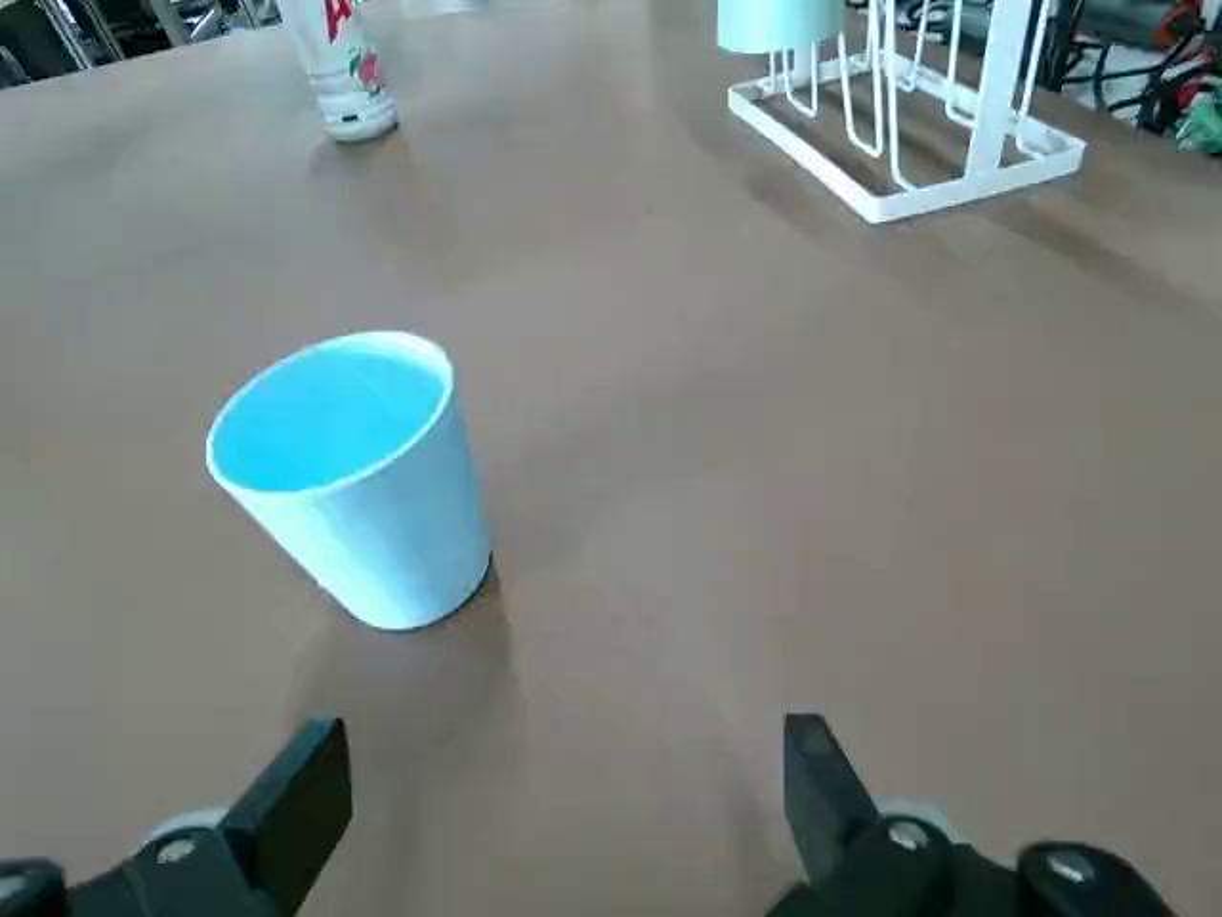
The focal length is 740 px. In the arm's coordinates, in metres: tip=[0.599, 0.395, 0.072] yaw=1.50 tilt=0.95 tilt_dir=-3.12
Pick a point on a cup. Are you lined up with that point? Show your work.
Cup: pixel (340, 447)
Spot straight below the gripper: (620, 847)
Gap right in the image ≈ -0.094 m
Gap up in the image ≈ 0.125 m
Image right, in the arm's axes = (cos(yaw), sin(yaw)) = (cos(1.50), sin(1.50)) = (0.071, 0.997)
Image up, in the arm's axes = (-sin(yaw), cos(yaw)) = (-0.997, 0.071)
Move = gap right · image right + gap up · image up = -0.094 · (0.071, 0.997) + 0.125 · (-0.997, 0.071) = (-0.131, -0.085) m
New position = tip + move = (0.599, 0.395) + (-0.131, -0.085) = (0.468, 0.310) m
Distance to move = √((-0.131)² + (-0.085)²) = 0.156 m
Lined up (within 0.02 m)? 0.156 ≥ 0.02, so no
